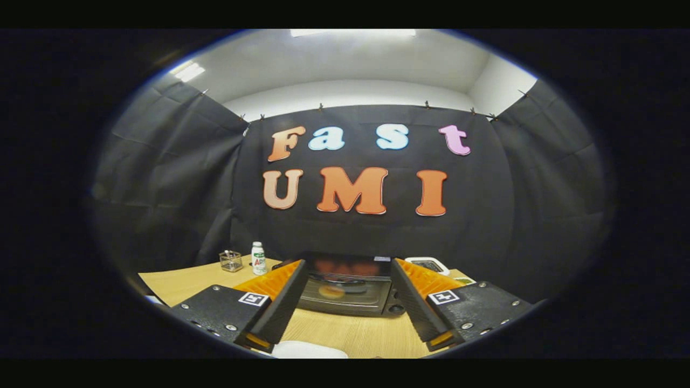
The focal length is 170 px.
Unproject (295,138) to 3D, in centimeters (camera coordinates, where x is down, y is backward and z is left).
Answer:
(-41.3, -97.2, 33.7)

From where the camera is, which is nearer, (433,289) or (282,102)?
(433,289)

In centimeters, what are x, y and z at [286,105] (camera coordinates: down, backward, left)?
(-121.8, -162.9, 73.1)

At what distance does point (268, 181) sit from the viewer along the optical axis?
960 mm

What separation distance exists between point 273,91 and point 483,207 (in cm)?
259.8

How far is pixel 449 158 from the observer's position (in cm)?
80.0

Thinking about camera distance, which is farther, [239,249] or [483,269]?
[239,249]

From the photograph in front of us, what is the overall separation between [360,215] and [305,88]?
1.919 metres

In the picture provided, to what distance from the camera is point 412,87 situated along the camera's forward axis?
1.548 metres

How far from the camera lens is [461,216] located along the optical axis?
746 mm

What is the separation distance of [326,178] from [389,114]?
0.573 meters

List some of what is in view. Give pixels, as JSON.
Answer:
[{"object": "little clear container", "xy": [230, 261]}, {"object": "black toaster oven", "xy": [345, 291]}, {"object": "small white bottle", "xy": [259, 258]}, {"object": "wooden table", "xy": [356, 331]}]

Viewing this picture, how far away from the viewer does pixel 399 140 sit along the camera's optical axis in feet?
2.821

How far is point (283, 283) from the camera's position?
0.100 m

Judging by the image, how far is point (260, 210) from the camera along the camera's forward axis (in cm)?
95.2

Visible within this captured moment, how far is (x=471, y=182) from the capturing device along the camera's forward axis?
0.760 meters

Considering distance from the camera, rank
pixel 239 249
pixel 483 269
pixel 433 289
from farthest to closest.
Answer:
pixel 239 249
pixel 483 269
pixel 433 289

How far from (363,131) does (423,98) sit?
1278mm
